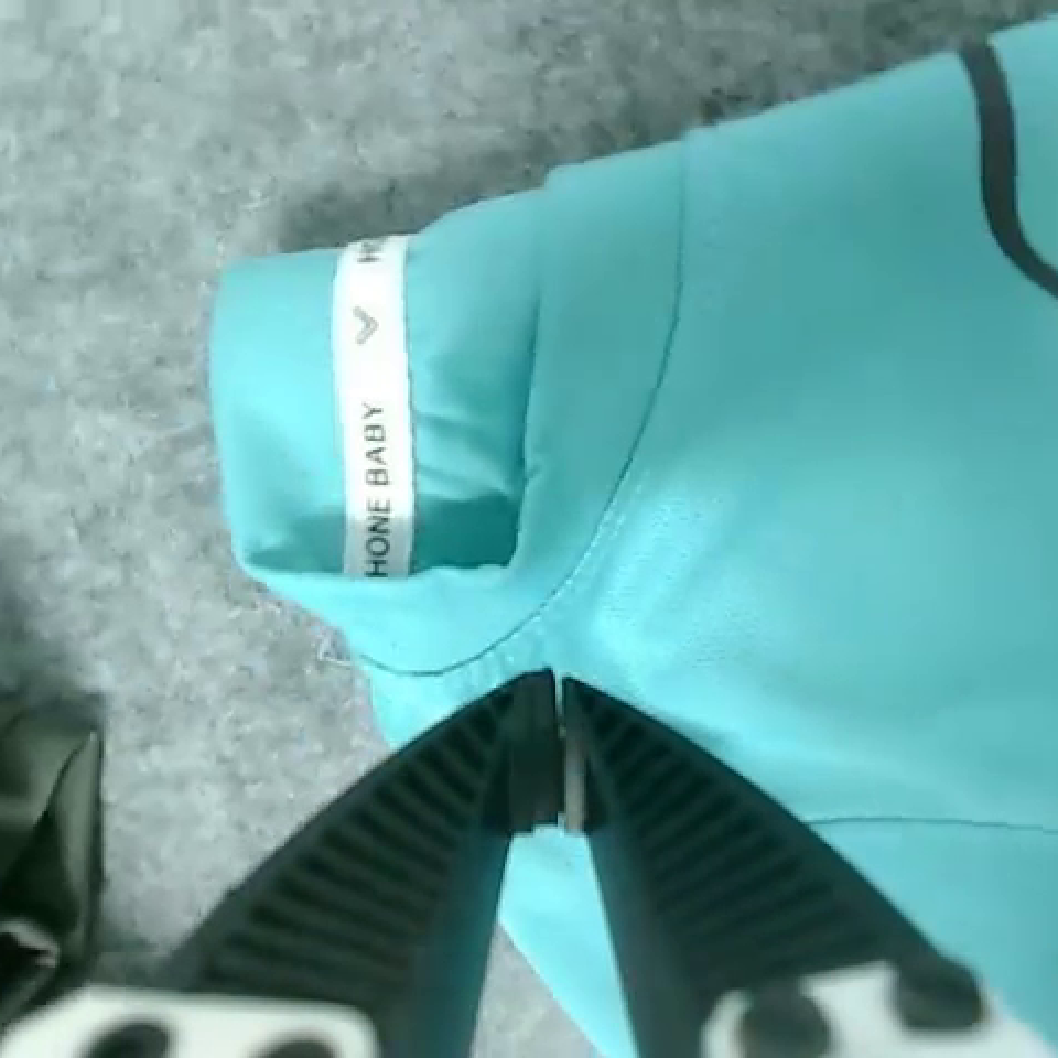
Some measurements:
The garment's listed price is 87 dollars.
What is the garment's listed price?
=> 87 dollars
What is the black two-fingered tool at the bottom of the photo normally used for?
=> It is used for gripping and picking up objects.
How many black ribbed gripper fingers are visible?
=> There are two black ribbed fingers.
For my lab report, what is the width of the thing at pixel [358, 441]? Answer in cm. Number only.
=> 6.6
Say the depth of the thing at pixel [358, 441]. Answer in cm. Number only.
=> 14.5
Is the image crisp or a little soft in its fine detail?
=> A little soft
